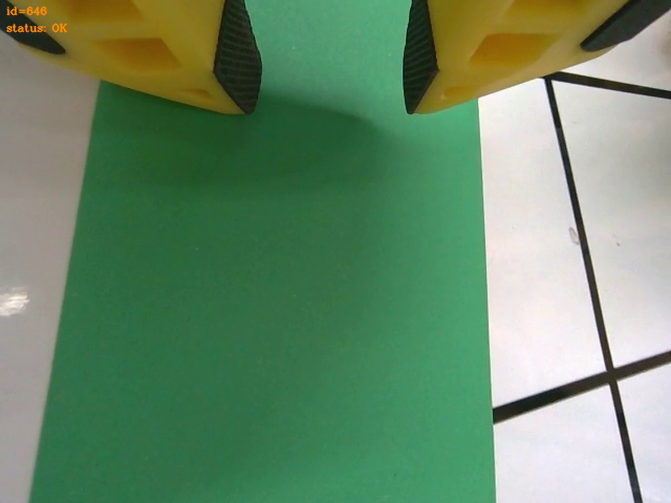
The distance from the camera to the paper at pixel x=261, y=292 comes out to 86mm.
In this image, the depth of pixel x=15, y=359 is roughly 67mm.
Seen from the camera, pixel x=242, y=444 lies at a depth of 79mm.
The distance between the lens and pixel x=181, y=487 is 73mm.
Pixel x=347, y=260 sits 95mm from the camera.
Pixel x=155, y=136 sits 82mm from the camera.
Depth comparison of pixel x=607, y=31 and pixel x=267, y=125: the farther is pixel x=267, y=125.
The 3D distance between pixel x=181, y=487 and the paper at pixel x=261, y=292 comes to 38mm.
